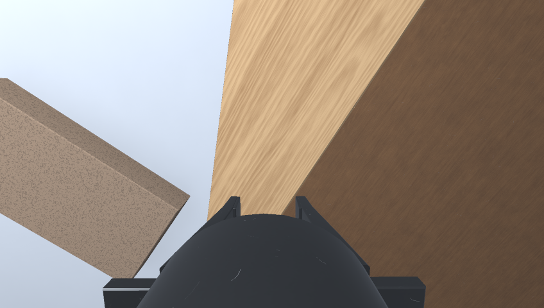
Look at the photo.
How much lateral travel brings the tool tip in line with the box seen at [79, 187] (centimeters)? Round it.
Best guess: 17 centimeters left.
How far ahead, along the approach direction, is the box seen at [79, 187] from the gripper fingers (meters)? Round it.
Roughly 0.06 meters.
